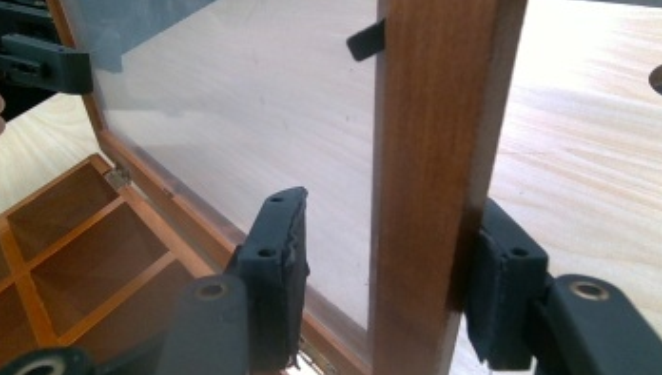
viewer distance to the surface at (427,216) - 7.3 centimetres
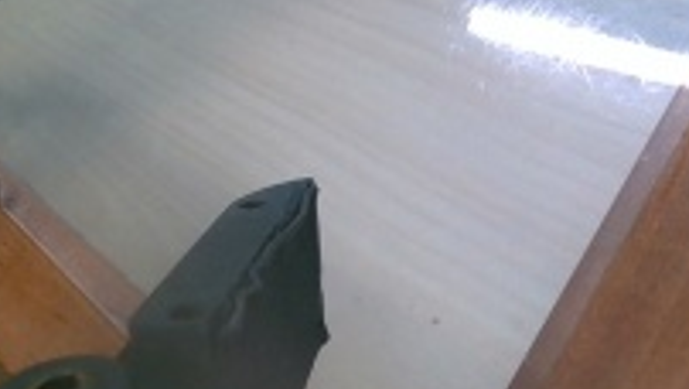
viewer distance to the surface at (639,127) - 17.4 centimetres
